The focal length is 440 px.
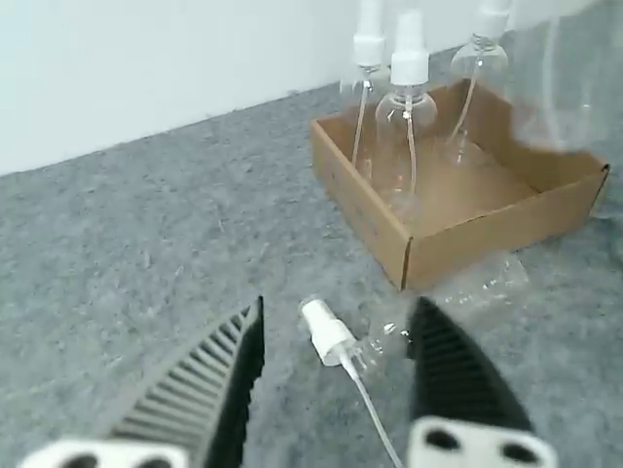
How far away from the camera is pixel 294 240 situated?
0.288 m

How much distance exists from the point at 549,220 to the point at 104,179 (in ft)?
1.053

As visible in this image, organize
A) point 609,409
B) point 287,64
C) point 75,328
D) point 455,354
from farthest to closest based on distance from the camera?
point 287,64 → point 75,328 → point 609,409 → point 455,354

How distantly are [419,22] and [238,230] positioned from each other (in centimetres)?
16.5

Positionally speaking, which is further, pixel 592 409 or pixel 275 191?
pixel 275 191

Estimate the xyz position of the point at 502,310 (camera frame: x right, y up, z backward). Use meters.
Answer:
(0.106, -0.040, -0.241)

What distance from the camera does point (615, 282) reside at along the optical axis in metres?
0.248

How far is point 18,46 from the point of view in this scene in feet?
1.136

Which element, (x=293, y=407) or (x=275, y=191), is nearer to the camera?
(x=293, y=407)

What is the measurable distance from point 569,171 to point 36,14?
40.2cm

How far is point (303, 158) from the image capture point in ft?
1.135

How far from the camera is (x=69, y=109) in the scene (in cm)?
38.1

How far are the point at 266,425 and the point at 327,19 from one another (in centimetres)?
37.3

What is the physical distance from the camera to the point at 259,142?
1.201 feet

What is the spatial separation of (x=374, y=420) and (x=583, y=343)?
0.378ft

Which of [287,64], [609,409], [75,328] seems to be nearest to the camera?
[609,409]

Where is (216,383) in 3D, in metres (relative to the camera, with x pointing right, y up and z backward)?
(-0.019, -0.030, -0.091)

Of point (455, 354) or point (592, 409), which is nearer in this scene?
point (455, 354)

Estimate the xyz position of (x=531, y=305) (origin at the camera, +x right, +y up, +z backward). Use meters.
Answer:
(0.121, -0.037, -0.242)

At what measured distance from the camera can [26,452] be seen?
0.701 feet

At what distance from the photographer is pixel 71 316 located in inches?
10.44

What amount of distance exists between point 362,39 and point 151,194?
0.617ft

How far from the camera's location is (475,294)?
249 mm
